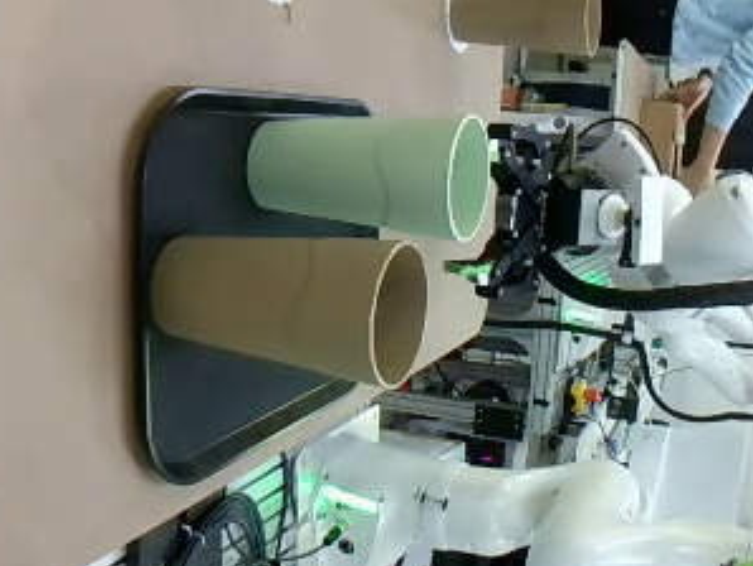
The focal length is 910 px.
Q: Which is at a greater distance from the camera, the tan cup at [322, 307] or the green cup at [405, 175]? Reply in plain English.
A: Farther: the green cup
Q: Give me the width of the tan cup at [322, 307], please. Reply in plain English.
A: Something like 2.9 in.
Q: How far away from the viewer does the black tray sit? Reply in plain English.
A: Close to 25.2 in.
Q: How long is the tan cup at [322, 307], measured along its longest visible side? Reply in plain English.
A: close to 6.8 in
